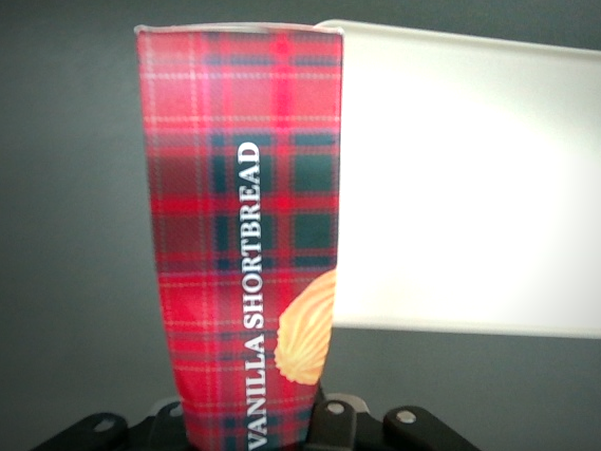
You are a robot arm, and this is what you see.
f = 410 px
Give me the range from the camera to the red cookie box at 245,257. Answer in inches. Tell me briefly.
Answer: Approximately 3.3 inches.
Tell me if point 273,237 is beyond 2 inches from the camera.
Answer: Yes
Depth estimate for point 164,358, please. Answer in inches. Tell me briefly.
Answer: About 15.5 inches from the camera.
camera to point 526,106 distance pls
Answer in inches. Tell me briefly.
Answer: Estimated at 14.9 inches.
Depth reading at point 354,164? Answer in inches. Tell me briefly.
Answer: Around 14.7 inches.
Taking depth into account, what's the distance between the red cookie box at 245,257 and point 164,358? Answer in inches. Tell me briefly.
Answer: roughly 13.9 inches
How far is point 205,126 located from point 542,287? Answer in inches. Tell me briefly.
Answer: 17.2 inches or so.
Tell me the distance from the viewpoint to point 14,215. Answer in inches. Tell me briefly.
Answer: 13.9 inches from the camera.
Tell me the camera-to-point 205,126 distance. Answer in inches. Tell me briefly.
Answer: 3.1 inches from the camera.
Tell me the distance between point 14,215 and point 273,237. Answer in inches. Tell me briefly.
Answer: Best guess: 14.3 inches.
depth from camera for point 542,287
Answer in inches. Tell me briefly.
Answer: Somewhere near 16.4 inches.
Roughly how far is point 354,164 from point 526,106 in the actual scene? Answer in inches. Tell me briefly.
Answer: I get 6.5 inches.
